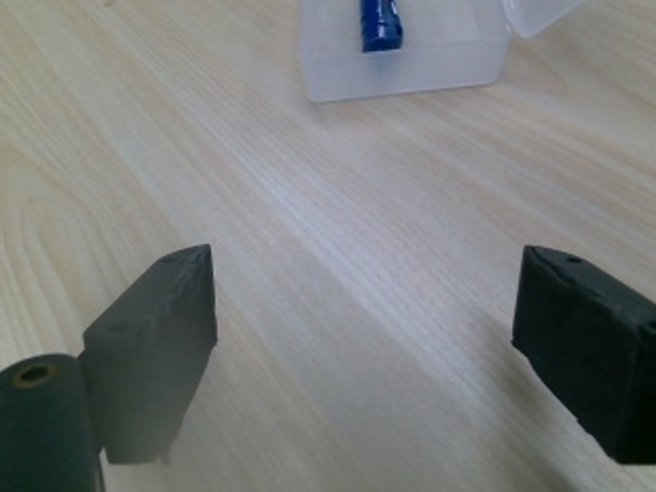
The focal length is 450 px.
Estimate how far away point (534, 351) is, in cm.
9.1
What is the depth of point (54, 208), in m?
0.166
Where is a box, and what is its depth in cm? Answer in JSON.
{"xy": [449, 56], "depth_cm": 15.3}
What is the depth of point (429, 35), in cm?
18.0
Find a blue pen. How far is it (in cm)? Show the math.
Pixel: (386, 35)
Edge pixels: (361, 26), (400, 26)
Span in pixels = 400 - 361 = 39 px
True span ≈ 1.5 cm
Distance from the camera = focal length × true span / span in pixels = 450 × 1.5 / 39 = 17.3 cm
